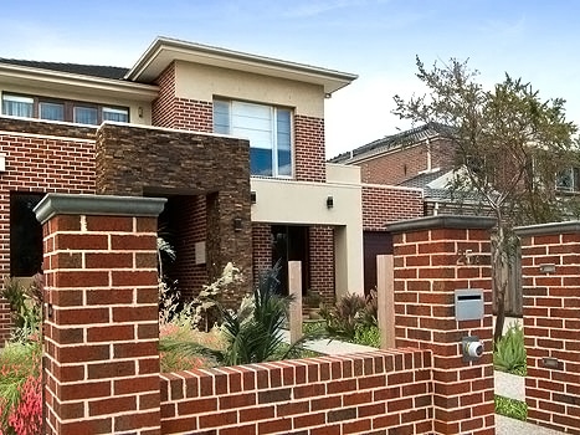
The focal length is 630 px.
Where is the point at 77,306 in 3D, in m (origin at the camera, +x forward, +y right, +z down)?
(2.70, -0.94, 0.39)

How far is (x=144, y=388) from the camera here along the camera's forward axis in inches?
113

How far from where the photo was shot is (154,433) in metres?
2.89

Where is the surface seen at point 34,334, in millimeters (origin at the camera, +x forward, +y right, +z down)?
(5168, -2173, 996)

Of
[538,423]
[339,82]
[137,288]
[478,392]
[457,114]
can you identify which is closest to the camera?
[137,288]

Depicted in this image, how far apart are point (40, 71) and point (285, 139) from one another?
5.67 metres

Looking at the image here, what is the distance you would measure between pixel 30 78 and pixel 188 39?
3.44m

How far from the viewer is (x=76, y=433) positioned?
2.66 metres

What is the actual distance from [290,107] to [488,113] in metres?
6.13

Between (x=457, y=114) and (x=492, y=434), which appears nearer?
(x=492, y=434)

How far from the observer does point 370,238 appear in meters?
16.0

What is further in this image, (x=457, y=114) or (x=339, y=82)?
(x=339, y=82)

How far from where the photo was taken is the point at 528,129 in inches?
387

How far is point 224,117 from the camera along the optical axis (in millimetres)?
14241

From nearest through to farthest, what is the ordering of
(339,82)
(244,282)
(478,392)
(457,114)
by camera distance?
(478,392) → (457,114) → (244,282) → (339,82)

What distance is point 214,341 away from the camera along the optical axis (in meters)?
5.98

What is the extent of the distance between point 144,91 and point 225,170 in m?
3.94

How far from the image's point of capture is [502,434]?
5.26 metres

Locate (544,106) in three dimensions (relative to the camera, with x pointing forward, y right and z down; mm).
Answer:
(9897, 3806, -1677)

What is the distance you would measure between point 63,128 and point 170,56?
3.00 meters

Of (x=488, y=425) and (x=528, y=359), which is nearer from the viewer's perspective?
(x=488, y=425)

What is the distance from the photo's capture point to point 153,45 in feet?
42.4

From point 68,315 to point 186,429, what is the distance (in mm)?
893
